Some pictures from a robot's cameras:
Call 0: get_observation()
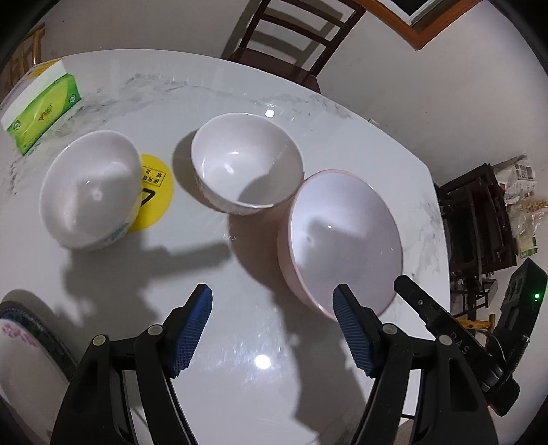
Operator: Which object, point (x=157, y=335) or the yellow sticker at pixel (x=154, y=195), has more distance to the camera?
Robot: the yellow sticker at pixel (x=154, y=195)
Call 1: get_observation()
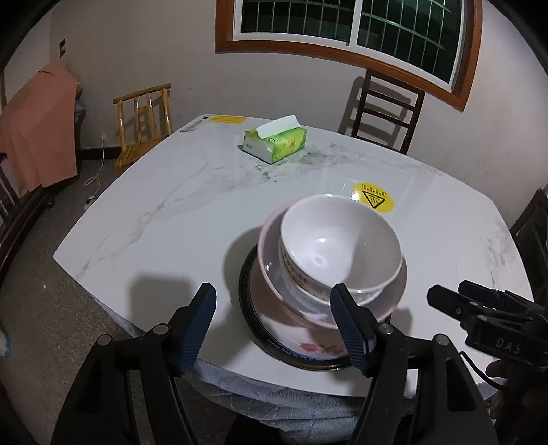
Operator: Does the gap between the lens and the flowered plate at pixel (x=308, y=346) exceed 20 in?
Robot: no
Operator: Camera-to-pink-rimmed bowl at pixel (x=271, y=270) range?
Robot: around 7.0 in
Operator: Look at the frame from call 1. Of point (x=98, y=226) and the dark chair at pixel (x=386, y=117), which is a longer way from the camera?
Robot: the dark chair at pixel (x=386, y=117)
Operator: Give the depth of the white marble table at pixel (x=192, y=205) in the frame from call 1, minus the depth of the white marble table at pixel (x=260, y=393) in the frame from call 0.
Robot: 7.0 in
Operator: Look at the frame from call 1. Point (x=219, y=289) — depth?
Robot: around 10.5 in
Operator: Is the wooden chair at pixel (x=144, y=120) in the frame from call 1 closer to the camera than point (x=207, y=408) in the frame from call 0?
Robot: no
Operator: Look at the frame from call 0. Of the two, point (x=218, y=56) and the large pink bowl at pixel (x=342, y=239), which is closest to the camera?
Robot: the large pink bowl at pixel (x=342, y=239)
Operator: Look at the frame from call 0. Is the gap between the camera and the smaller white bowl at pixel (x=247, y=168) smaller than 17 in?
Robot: yes
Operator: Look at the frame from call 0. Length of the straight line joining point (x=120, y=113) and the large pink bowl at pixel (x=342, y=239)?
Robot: around 14.3 in
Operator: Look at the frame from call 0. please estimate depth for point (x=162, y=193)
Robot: around 8.2 in
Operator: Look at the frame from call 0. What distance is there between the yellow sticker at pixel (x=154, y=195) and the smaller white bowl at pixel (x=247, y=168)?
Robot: around 4.7 in
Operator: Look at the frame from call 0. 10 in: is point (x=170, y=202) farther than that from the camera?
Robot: no
